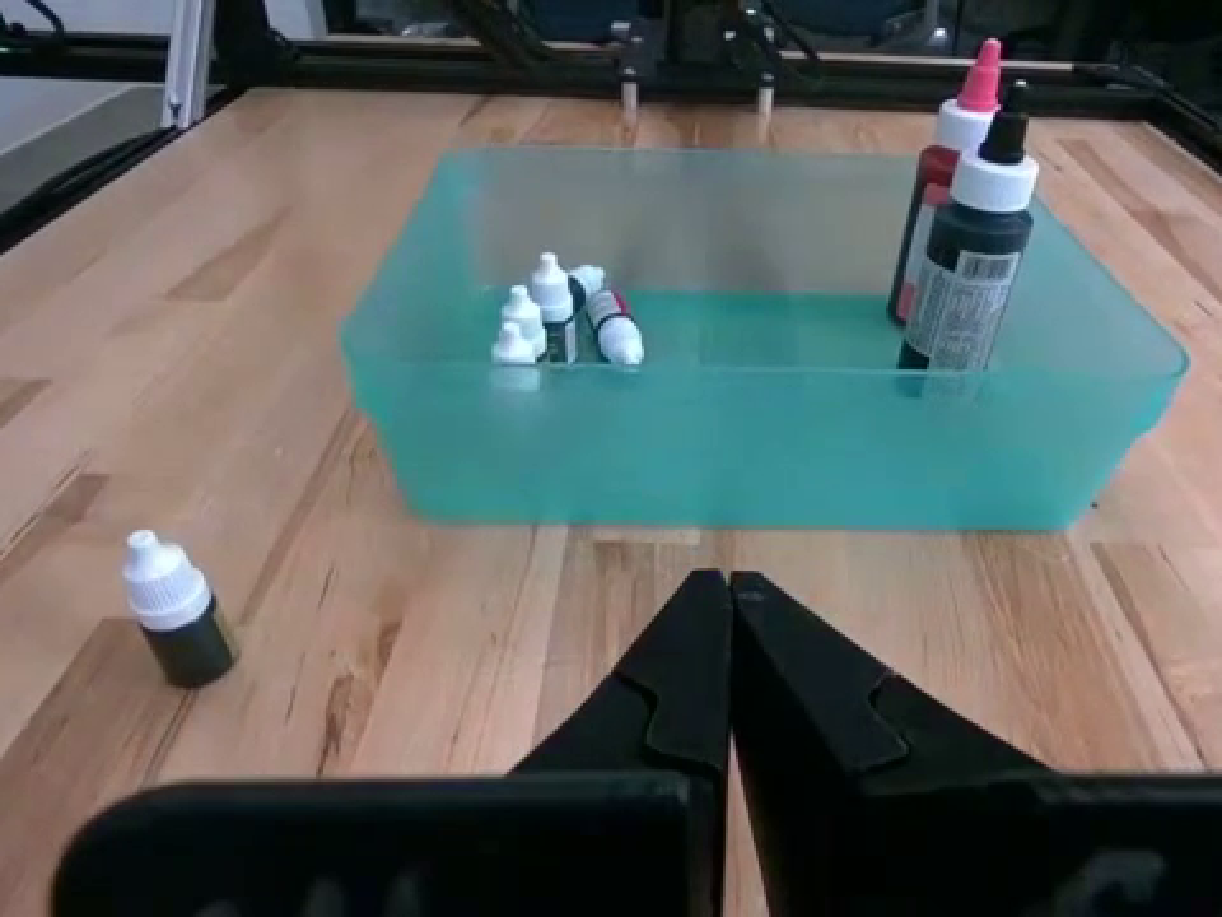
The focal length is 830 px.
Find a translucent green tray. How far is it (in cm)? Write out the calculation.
Pixel: (770, 429)
Edges: (342, 332), (1177, 345)
Size in the image = √((1177 − 342)² + (345 − 332)²) = 835 px
True size ≈ 24.9 cm
Depth = focal length × true size / size in the image = 830 × 24.9 / 835 = 24.8 cm
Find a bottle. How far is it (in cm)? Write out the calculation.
Pixel: (983, 220)
Edges: (935, 216), (1024, 245)
Size in the image = √((1024 − 935)² + (245 − 216)²) = 94 px
True size ≈ 3.3 cm
Depth = focal length × true size / size in the image = 830 × 3.3 / 94 = 29.1 cm
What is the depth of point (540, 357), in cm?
32.3
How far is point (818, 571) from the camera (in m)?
0.265
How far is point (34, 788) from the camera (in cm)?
20.2
